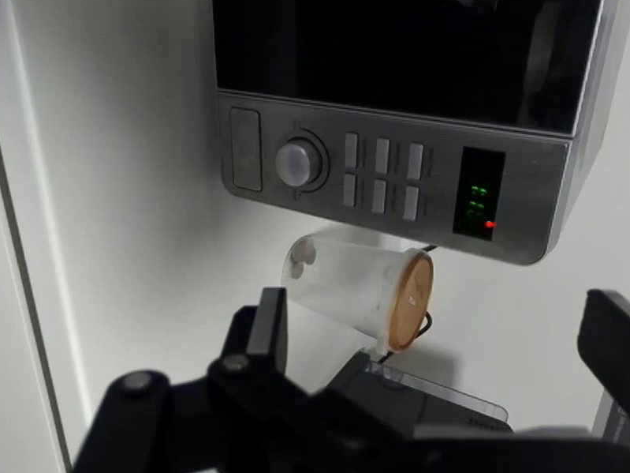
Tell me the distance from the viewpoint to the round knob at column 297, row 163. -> Approx. 14.1 inches
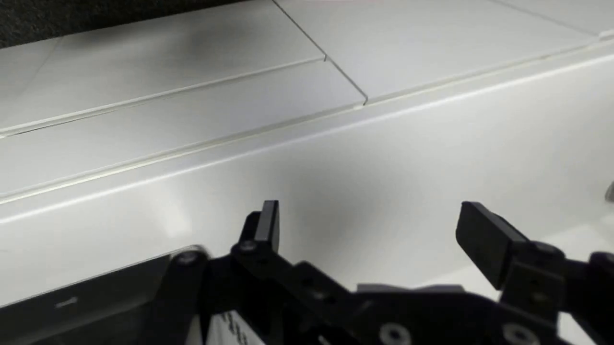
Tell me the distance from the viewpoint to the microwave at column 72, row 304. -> Approx. 20.0 inches
